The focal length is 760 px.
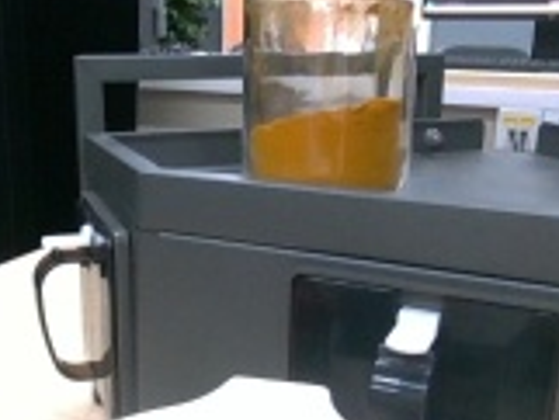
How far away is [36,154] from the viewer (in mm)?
1650

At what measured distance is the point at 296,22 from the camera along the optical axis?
0.239 m

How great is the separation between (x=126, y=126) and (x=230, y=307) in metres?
1.454

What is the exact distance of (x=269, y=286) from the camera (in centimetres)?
23.2

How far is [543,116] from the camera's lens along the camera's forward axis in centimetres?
155.0

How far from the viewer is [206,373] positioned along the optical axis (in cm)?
24.8

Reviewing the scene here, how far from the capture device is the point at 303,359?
231 millimetres

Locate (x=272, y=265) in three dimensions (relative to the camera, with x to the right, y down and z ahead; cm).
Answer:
(-0.2, 1.7, 23.1)

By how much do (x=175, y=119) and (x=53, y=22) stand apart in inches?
14.94

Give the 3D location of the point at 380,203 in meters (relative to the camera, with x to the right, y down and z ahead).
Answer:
(0.028, -0.002, 0.216)

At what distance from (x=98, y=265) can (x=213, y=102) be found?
5.044ft

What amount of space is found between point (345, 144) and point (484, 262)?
6.0 centimetres

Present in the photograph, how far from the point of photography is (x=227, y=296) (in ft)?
0.784

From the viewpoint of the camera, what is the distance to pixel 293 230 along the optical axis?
0.227m

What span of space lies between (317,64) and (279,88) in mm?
15

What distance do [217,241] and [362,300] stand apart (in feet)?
0.164

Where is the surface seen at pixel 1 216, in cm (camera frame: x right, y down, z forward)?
(-63.2, 1.6, 168.2)

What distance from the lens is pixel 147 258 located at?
0.817 feet
